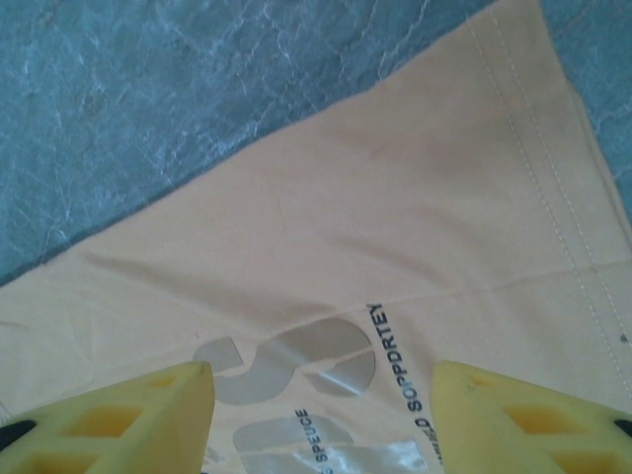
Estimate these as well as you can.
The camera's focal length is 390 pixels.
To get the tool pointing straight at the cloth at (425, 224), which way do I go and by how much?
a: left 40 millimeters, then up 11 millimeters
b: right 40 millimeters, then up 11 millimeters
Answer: b
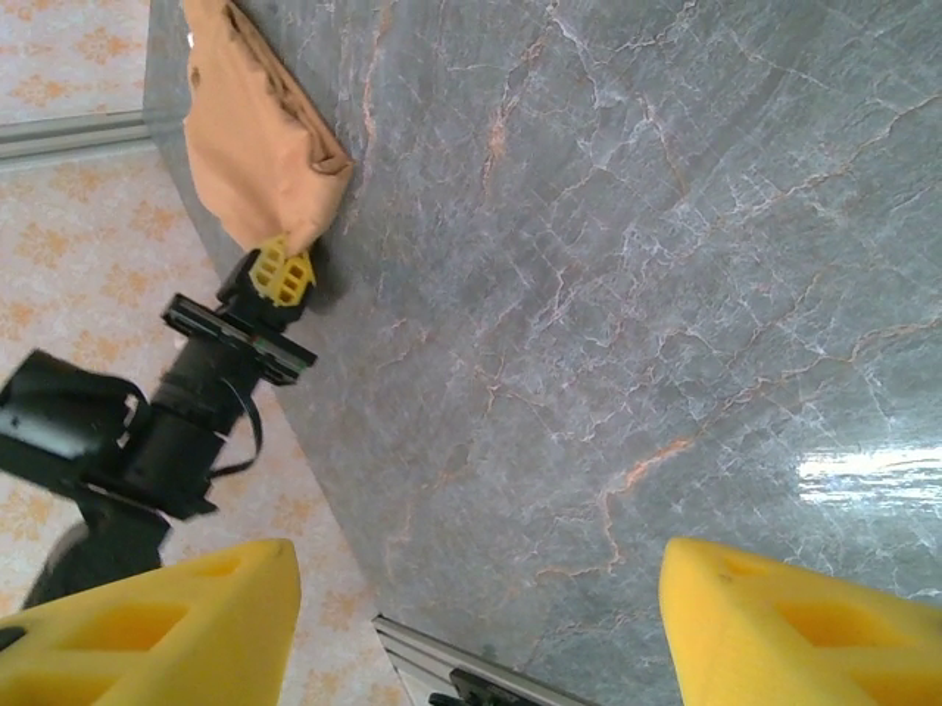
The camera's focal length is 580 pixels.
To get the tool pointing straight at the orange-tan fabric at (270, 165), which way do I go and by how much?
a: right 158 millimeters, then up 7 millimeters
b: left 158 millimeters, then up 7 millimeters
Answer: b
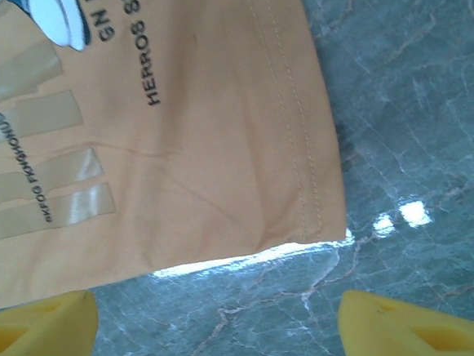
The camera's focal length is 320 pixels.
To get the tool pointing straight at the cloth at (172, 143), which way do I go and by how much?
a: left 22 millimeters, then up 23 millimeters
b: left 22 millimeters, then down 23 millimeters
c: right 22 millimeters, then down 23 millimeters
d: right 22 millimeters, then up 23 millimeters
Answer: a
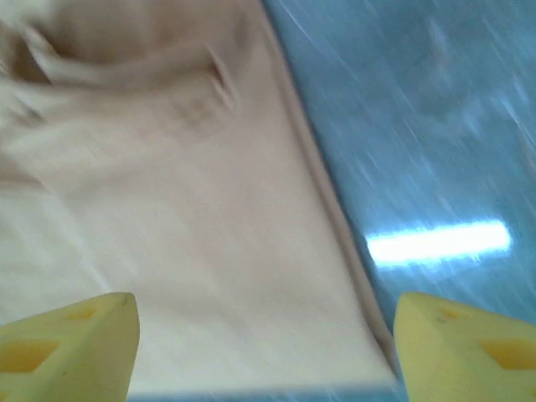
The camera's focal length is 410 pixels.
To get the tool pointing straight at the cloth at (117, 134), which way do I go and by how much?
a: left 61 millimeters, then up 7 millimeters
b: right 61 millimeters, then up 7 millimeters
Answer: a
